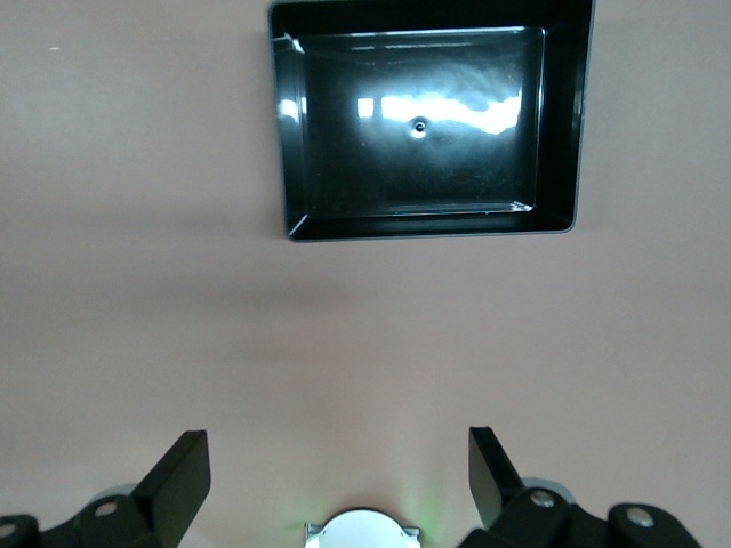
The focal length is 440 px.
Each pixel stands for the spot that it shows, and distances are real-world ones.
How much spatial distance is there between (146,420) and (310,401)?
10.04 inches

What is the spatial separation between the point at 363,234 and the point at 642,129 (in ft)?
1.232

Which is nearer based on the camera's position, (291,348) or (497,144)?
(497,144)

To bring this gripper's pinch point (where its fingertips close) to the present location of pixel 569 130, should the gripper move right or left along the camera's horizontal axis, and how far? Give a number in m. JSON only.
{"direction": "right", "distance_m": 0.238}

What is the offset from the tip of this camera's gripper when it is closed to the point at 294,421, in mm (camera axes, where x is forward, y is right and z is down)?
(504, -102, 161)

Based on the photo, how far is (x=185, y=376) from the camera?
2.130 ft

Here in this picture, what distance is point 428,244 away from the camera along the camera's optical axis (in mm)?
592

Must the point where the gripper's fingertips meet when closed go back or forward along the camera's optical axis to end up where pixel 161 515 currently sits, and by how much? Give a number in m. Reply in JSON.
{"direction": "back", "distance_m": 0.048}

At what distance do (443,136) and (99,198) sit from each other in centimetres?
45.6

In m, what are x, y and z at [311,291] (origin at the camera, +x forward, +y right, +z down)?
(0.611, -0.079, 0.022)

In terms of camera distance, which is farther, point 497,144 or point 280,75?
point 497,144

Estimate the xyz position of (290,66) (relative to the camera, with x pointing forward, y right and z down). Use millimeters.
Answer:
(521, -92, -248)

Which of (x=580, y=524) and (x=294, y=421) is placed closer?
(x=580, y=524)

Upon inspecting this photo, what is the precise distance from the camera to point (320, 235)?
52.6 centimetres

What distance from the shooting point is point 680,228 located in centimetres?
57.9

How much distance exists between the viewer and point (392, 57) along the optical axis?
1.744 ft

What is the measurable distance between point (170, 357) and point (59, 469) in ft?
0.931

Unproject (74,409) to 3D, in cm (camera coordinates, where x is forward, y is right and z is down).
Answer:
(66.7, -44.7, 20.4)

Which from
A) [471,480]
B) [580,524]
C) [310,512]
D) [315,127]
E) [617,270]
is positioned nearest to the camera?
[580,524]

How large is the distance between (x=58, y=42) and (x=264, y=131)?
10.37 inches

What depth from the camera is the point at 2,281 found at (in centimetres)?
61.2

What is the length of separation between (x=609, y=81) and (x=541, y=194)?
155 millimetres

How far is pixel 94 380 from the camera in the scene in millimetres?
653

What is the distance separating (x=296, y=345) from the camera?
0.633 meters

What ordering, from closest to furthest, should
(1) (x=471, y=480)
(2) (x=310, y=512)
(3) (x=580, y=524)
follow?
1. (3) (x=580, y=524)
2. (1) (x=471, y=480)
3. (2) (x=310, y=512)

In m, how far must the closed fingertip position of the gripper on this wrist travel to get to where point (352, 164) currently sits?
0.450

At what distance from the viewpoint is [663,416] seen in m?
0.656
